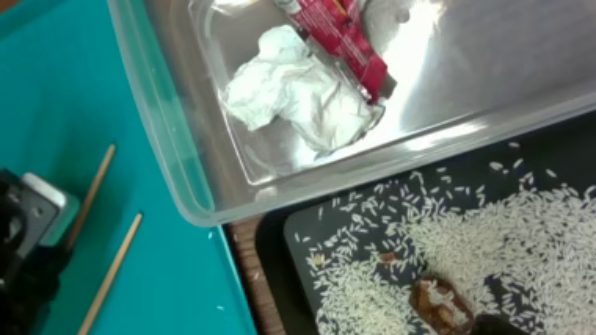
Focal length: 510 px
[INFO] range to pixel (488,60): 349 mm
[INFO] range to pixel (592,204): 344 mm
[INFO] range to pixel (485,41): 349 mm
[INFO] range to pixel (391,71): 363 mm
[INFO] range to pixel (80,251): 439 mm
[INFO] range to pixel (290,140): 381 mm
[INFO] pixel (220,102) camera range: 393 mm
